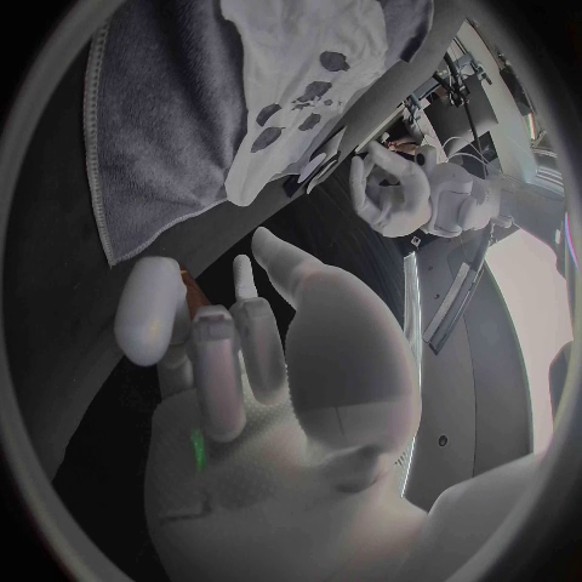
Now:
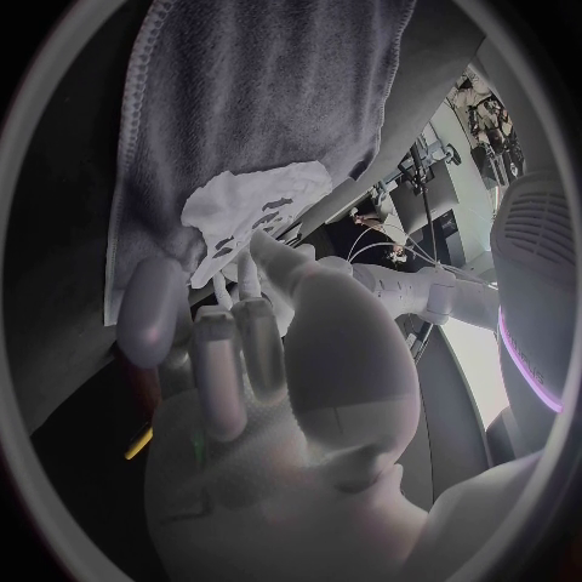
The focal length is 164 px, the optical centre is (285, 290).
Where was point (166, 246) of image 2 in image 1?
[189, 83]
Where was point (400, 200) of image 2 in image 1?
[437, 118]
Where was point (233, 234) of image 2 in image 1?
[279, 103]
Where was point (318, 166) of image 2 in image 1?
[378, 18]
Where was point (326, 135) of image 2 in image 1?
out of view
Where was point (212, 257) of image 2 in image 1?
[251, 148]
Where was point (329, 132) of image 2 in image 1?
out of view
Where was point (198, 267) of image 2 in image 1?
[234, 160]
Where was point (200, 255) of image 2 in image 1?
[238, 133]
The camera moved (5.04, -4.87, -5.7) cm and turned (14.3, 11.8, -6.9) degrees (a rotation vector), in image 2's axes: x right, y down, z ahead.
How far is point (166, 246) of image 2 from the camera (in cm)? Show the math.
In image 1: (189, 83)
Lens distortion: too large to triangulate
Depth ~ 11.6 cm
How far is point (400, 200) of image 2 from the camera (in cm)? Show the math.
In image 1: (437, 118)
Lens distortion: too large to triangulate
Depth ~ 103.1 cm
